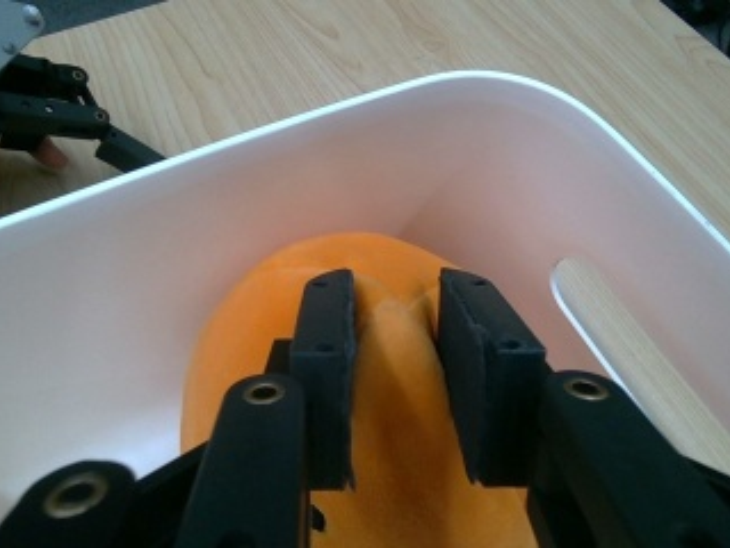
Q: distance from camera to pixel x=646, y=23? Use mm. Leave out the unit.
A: 369
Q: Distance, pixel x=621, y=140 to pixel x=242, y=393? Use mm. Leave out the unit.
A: 106
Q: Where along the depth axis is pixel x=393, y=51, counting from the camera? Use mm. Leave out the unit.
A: 342
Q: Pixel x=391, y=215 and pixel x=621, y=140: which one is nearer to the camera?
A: pixel x=621, y=140
